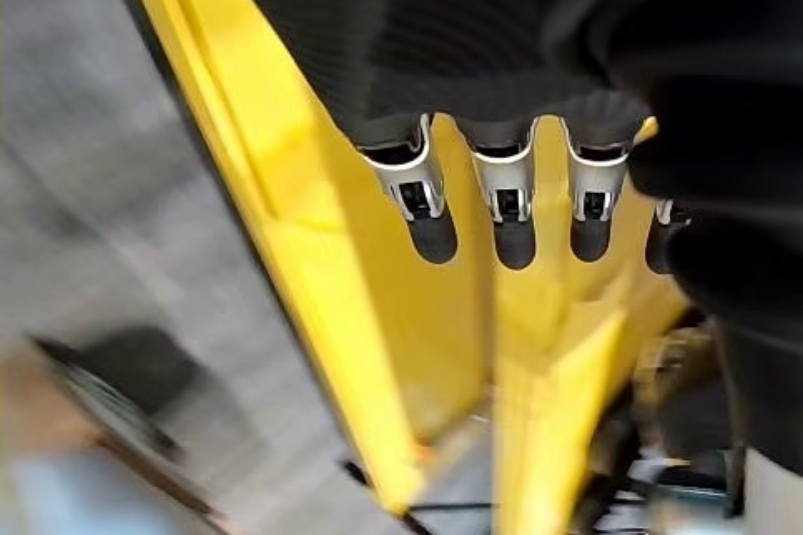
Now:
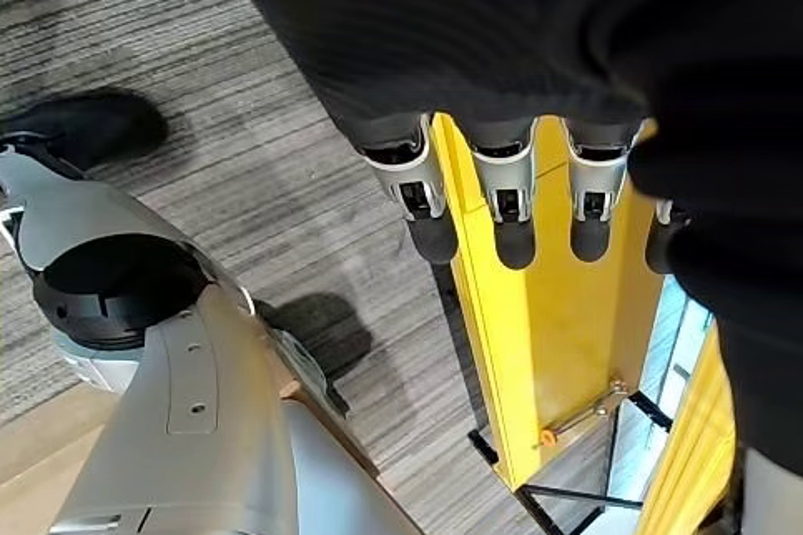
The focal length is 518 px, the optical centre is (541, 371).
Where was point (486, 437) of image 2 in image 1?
[357, 462]
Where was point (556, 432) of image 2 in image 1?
[434, 446]
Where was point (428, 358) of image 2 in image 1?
[275, 383]
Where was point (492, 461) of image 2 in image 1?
[368, 486]
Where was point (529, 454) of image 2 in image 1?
[407, 473]
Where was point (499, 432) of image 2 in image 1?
[367, 453]
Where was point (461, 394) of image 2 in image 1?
[321, 418]
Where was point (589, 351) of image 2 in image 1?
[452, 359]
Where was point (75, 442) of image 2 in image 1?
out of view
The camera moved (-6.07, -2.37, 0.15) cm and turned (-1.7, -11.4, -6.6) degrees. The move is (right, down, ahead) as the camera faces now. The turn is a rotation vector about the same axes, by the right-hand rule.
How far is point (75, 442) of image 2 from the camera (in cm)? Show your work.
Same point in image 1: out of view, so can't triangulate
Depth ≈ 60.2 cm
